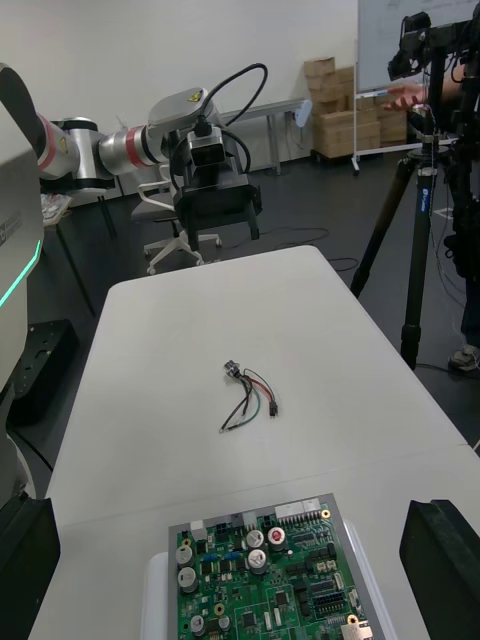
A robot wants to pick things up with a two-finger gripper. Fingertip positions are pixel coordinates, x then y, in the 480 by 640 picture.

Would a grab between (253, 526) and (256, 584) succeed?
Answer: Yes

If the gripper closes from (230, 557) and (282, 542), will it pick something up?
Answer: No

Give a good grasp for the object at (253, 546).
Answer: [[246, 526], [270, 584]]

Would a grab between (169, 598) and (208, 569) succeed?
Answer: Yes

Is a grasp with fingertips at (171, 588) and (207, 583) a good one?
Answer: Yes

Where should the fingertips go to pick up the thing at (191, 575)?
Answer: [[161, 596], [216, 570]]

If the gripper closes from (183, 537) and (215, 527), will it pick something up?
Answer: Yes

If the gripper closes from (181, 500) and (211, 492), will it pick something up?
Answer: No

